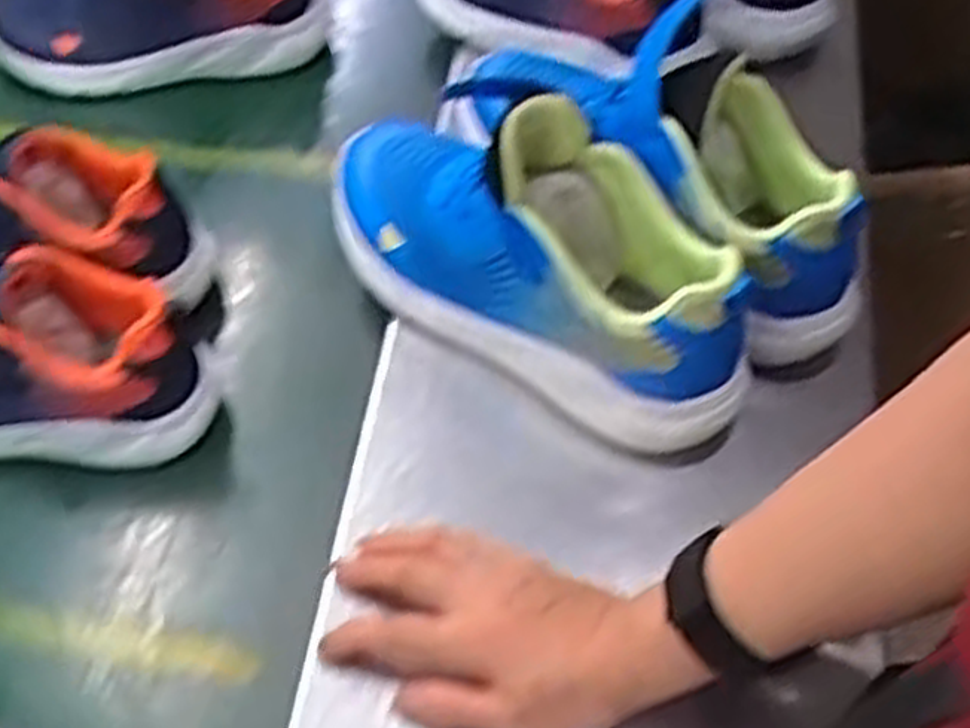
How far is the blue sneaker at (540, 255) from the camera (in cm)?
61.7
